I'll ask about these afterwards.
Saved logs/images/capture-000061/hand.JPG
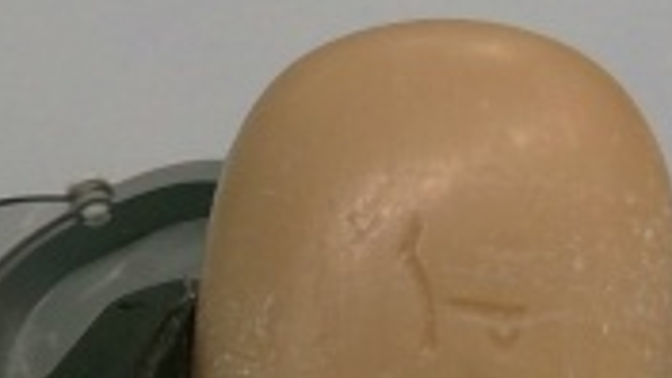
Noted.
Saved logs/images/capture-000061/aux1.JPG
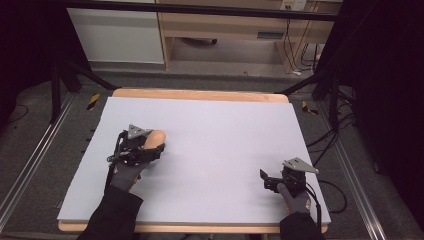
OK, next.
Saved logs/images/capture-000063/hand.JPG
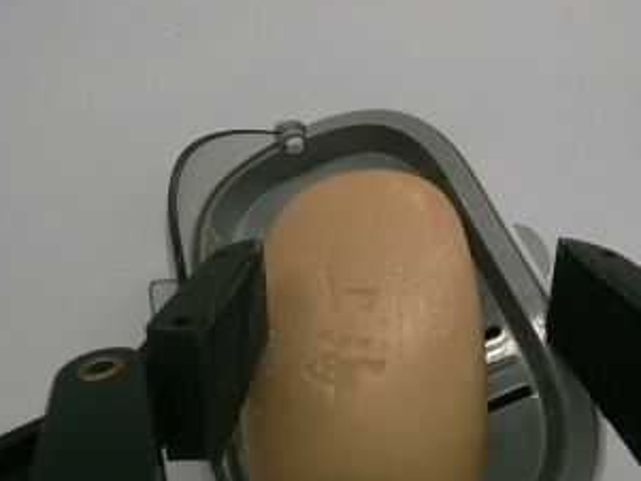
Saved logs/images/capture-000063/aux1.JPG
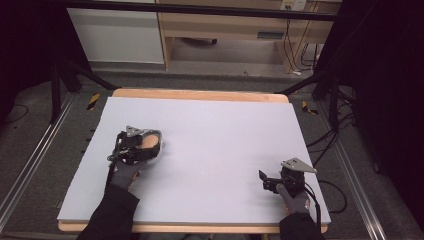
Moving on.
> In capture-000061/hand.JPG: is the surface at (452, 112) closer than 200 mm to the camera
yes
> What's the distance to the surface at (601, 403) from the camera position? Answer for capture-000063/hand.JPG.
75 mm
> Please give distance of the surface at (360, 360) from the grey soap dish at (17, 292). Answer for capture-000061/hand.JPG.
125 mm
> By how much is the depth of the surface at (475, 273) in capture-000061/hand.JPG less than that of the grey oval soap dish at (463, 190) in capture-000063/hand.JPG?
47 mm
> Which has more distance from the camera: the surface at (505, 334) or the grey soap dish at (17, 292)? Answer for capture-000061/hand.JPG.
the grey soap dish at (17, 292)
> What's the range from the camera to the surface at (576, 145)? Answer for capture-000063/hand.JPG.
205 mm
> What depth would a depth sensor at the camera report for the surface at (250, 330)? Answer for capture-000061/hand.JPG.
80 mm
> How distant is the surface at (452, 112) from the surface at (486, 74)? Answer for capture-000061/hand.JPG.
7 mm
